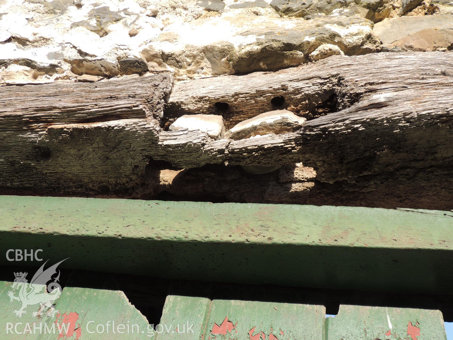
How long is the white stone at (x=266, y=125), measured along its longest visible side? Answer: 10 centimetres.
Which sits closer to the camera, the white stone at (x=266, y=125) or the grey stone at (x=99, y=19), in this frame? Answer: The white stone.
